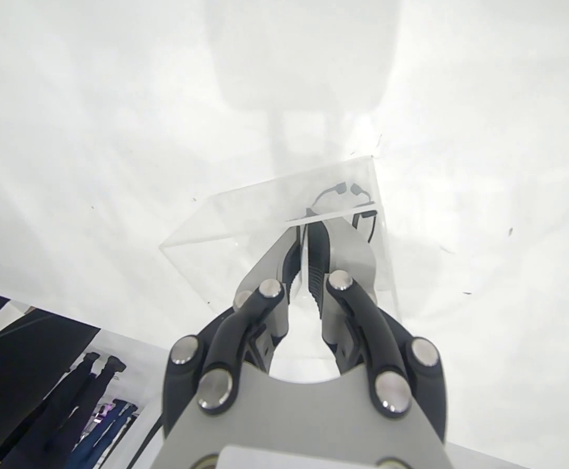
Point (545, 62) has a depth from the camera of 6.3 centimetres.
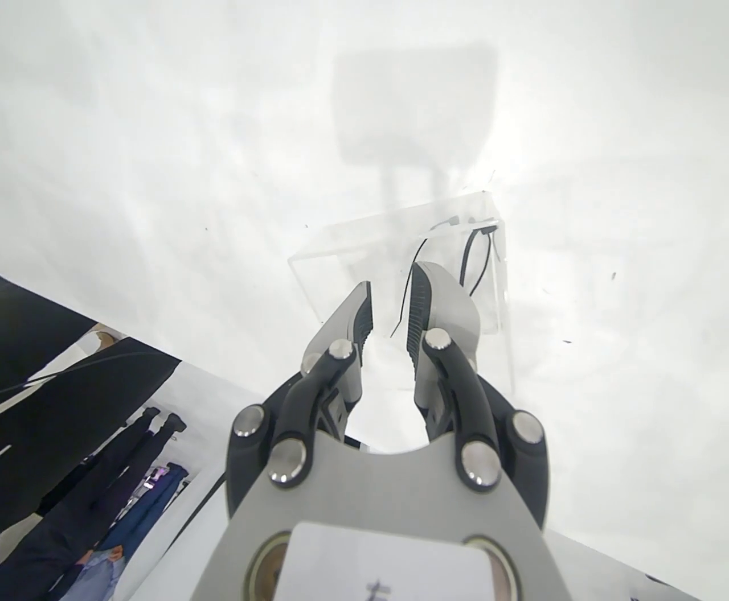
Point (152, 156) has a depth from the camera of 15.5 centimetres.
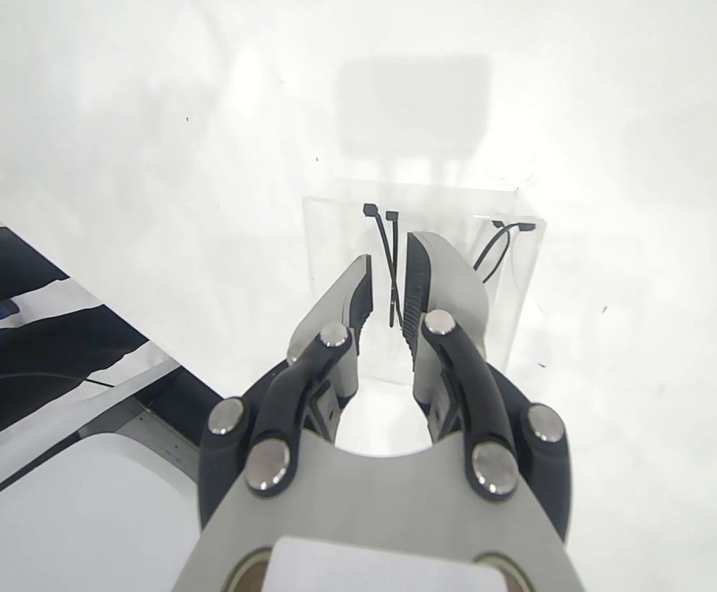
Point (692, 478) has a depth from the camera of 17.7 centimetres.
